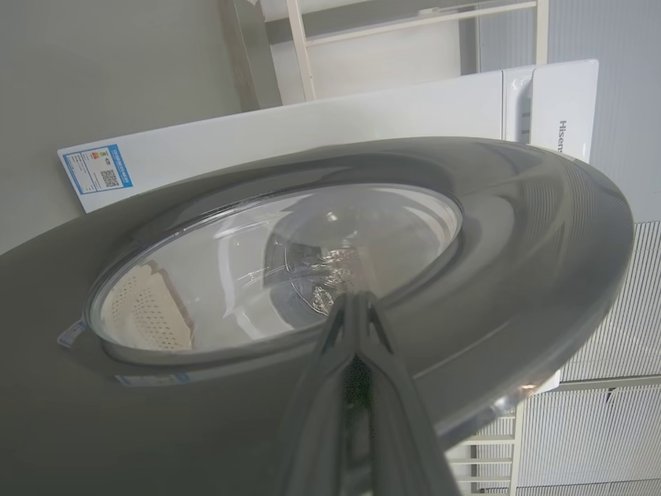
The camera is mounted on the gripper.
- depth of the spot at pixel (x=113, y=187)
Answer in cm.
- 55.5 centimetres
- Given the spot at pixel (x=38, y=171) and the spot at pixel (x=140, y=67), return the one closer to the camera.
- the spot at pixel (x=38, y=171)
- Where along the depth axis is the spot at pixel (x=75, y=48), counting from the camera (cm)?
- 56.9 centimetres
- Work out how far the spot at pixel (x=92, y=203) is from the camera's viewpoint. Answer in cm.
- 57.7 centimetres
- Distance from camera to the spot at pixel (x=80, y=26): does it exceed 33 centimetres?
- yes
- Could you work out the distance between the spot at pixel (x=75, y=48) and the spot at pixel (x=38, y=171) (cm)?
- 22.4 centimetres
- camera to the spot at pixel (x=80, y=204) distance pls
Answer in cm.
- 58.3 centimetres
